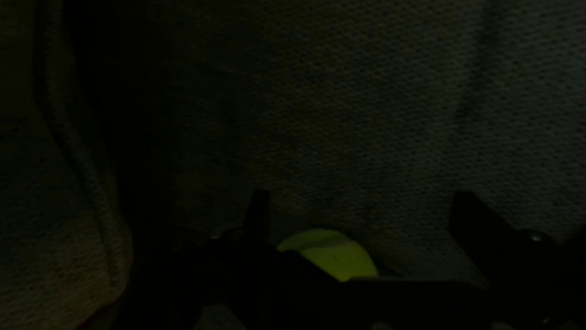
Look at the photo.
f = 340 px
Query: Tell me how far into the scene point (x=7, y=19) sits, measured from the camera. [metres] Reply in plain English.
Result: That's 0.111 metres.
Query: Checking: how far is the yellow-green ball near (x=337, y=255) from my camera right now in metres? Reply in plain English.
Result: About 0.168 metres from the camera.
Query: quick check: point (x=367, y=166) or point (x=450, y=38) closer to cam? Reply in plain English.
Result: Going with point (x=450, y=38).
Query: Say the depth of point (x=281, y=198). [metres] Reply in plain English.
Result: Its depth is about 0.185 metres.
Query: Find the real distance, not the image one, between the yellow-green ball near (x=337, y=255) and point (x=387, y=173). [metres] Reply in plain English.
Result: Estimated: 0.047 metres.
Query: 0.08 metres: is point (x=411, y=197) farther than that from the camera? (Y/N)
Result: Y
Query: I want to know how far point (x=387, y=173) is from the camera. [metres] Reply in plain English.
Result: Roughly 0.165 metres.
